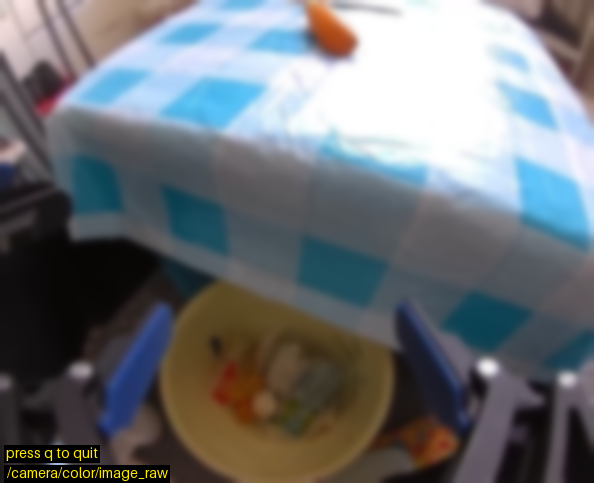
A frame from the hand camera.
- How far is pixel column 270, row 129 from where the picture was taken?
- 0.159m
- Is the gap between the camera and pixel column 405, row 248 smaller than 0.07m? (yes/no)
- no
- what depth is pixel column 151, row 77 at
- 0.206m
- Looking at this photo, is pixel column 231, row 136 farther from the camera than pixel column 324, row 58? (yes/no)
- no
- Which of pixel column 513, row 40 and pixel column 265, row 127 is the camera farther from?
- pixel column 513, row 40
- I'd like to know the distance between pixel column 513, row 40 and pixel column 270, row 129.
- 0.358m
